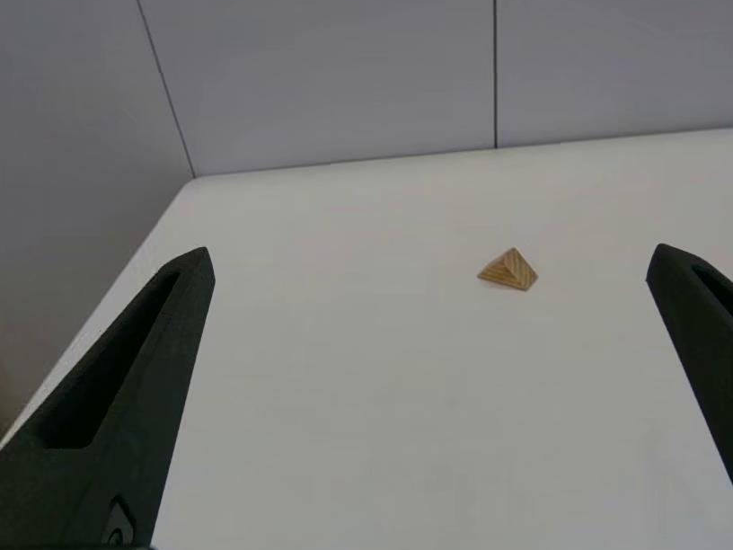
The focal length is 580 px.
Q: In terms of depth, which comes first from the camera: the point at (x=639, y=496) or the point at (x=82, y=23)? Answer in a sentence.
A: Depth-wise, of the point at (x=639, y=496) and the point at (x=82, y=23), the nearer is the point at (x=639, y=496).
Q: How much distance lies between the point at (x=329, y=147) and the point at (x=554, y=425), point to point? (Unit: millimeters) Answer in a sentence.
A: The straight-line distance between the point at (x=329, y=147) and the point at (x=554, y=425) is 493 mm.
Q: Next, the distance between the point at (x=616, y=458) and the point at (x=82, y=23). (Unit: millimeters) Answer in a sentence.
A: The Euclidean distance from the point at (x=616, y=458) to the point at (x=82, y=23) measures 703 mm.
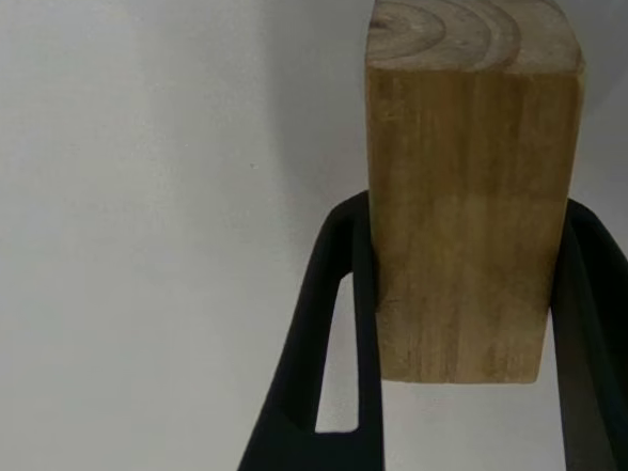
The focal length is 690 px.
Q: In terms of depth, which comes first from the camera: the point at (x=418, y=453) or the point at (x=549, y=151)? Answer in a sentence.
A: Depth-wise, of the point at (x=418, y=453) and the point at (x=549, y=151), the nearer is the point at (x=549, y=151).
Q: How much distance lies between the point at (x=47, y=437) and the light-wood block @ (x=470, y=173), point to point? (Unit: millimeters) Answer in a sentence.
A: The straight-line distance between the point at (x=47, y=437) and the light-wood block @ (x=470, y=173) is 156 mm.
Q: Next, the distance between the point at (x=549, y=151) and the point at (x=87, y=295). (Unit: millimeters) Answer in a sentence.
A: The Euclidean distance from the point at (x=549, y=151) to the point at (x=87, y=295) measures 116 mm.
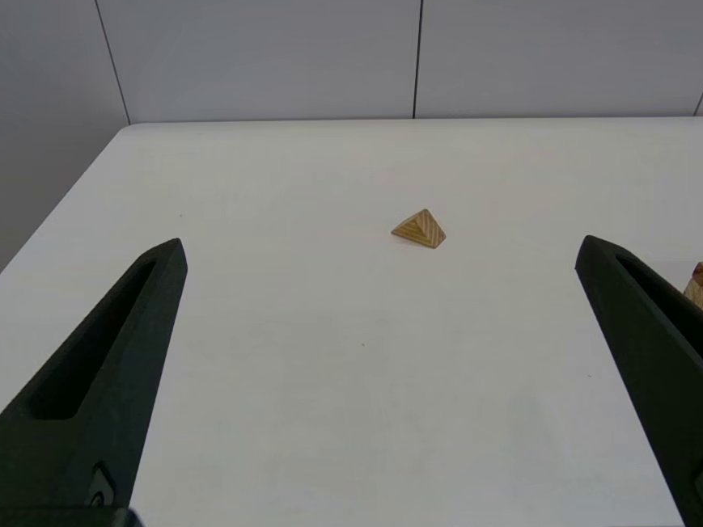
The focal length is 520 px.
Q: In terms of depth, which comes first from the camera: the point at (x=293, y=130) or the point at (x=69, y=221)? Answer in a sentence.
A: Depth-wise, of the point at (x=293, y=130) and the point at (x=69, y=221), the nearer is the point at (x=69, y=221).
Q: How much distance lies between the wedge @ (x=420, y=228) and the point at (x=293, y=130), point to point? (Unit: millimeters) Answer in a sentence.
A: The straight-line distance between the wedge @ (x=420, y=228) and the point at (x=293, y=130) is 286 mm.
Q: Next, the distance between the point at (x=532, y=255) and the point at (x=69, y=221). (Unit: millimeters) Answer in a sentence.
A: The Euclidean distance from the point at (x=532, y=255) to the point at (x=69, y=221) measures 454 mm.
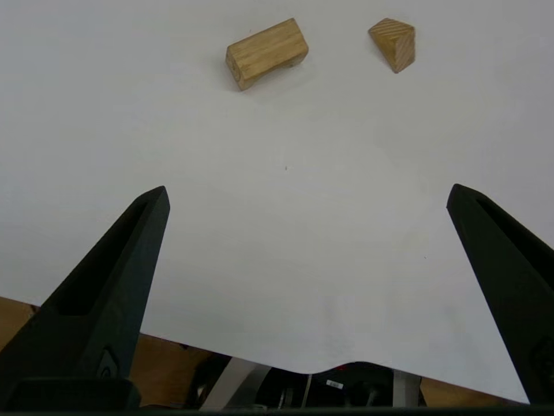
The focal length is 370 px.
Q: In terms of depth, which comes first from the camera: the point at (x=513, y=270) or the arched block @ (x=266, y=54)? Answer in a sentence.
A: Depth-wise, of the point at (x=513, y=270) and the arched block @ (x=266, y=54), the nearer is the point at (x=513, y=270).
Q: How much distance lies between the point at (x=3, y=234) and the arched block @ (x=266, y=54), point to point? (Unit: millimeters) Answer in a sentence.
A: The straight-line distance between the point at (x=3, y=234) and the arched block @ (x=266, y=54) is 243 mm.
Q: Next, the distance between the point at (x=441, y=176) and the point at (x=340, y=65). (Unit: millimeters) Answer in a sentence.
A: The Euclidean distance from the point at (x=441, y=176) to the point at (x=340, y=65) measures 141 mm.
